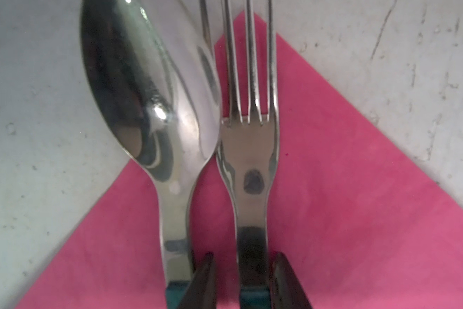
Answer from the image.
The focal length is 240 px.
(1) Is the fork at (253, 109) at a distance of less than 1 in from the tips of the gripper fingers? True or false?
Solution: False.
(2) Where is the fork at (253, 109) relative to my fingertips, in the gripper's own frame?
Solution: Right by 0.1 in, then up by 2.3 in, then forward by 0.7 in.
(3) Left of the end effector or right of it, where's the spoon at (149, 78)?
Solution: left
